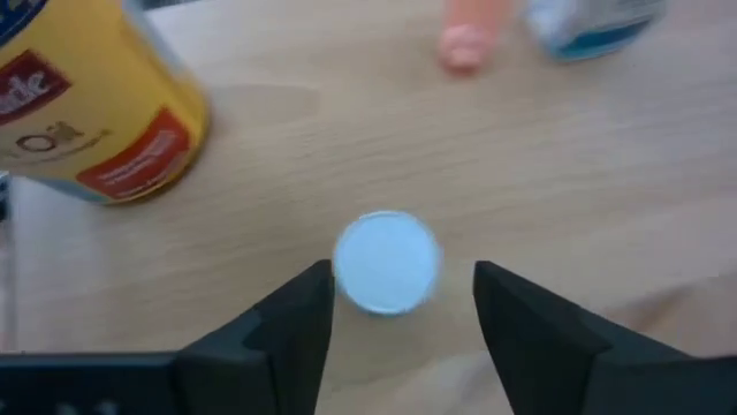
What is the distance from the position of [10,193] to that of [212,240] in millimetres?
89

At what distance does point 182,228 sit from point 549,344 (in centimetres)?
13.3

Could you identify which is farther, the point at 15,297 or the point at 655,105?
the point at 655,105

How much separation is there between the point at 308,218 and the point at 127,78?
7.5cm

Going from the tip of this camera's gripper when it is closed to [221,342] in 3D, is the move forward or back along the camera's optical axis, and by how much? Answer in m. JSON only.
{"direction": "back", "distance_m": 0.049}

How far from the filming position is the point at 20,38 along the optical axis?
87 millimetres

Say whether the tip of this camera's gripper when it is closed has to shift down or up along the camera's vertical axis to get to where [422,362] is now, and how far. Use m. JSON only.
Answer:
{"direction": "down", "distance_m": 0.035}

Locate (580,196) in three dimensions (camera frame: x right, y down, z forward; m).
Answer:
(0.086, -0.006, 0.153)

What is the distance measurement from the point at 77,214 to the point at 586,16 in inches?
9.03

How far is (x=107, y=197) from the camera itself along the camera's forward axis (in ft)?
0.468

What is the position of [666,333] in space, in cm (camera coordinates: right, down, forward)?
(11.2, 4.7, 14.1)

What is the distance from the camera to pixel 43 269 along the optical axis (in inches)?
5.57

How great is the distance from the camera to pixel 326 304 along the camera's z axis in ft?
0.302

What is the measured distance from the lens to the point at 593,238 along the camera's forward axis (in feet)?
0.478

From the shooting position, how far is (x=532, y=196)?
0.151 meters

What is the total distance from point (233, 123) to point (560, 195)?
0.461 ft

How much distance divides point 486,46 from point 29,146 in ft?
0.569

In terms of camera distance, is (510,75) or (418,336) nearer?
(418,336)

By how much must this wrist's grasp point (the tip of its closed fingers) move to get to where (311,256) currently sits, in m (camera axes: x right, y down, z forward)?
(-0.033, -0.002, 0.034)

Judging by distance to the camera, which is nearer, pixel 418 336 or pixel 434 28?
pixel 418 336

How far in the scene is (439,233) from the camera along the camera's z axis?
0.481 ft

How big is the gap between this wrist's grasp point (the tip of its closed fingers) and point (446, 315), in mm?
37

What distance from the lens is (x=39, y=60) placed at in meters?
0.092

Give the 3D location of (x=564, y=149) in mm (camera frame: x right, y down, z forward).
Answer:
(85, -27, 163)

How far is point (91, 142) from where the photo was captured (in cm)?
11.8
